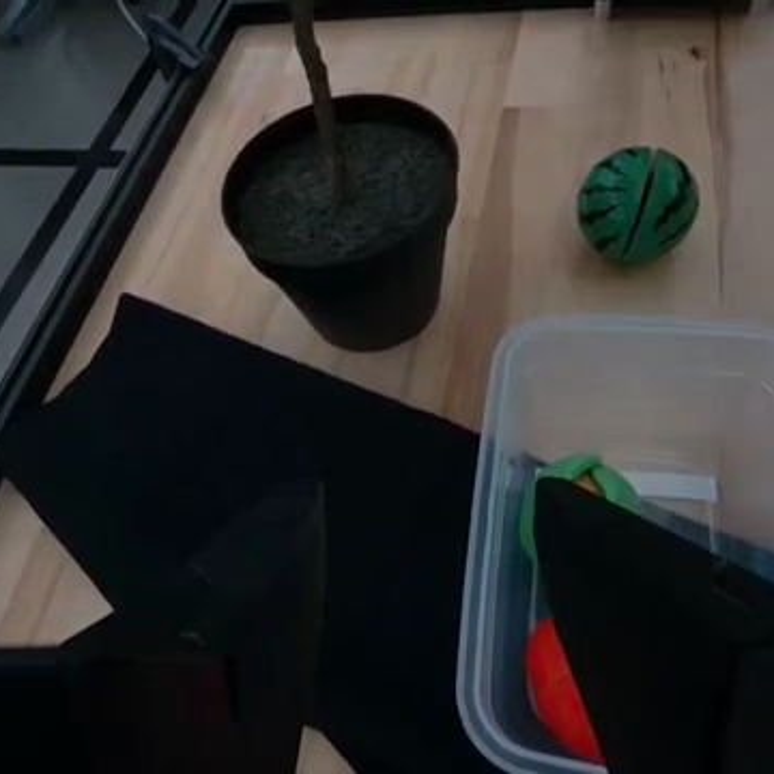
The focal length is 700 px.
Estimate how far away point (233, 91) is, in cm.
58.1
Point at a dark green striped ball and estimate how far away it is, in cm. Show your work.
Location: (639, 192)
Endpoints: (613, 156), (661, 252)
Apparent size = √((661 - 613)² + (252 - 156)²) = 107 px
Real size ≈ 5.9 cm
Depth = focal length × real size / apparent size = 700 × 5.9 / 107 = 38.6 cm
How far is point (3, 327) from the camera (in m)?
1.749
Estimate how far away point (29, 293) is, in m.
1.800
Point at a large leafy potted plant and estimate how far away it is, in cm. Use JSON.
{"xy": [338, 185], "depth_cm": 36.6}
